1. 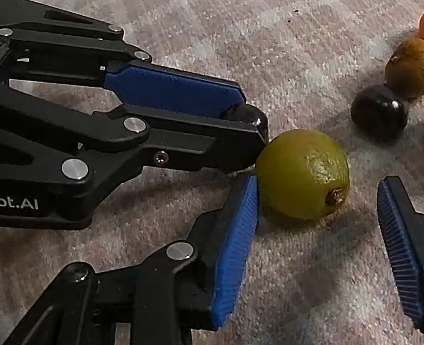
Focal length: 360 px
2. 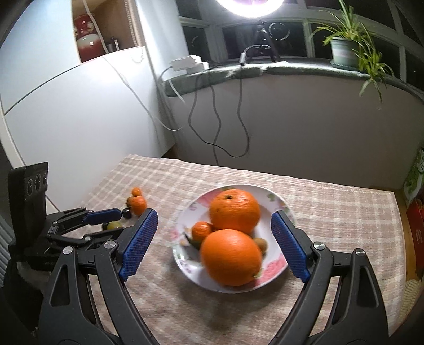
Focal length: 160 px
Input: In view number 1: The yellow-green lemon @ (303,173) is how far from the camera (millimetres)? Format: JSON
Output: {"result_mm": 115}
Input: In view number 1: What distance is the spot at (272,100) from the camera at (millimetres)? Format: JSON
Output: {"result_mm": 161}
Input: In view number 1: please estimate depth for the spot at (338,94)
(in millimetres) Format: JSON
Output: {"result_mm": 153}
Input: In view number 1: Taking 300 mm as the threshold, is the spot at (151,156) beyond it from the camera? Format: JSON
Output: {"result": false}
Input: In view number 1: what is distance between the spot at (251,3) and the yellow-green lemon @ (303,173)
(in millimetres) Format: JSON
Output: {"result_mm": 126}
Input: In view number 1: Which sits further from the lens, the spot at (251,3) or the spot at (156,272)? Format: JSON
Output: {"result": "spot at (251,3)"}
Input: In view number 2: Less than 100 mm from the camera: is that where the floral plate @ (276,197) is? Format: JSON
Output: {"result": false}
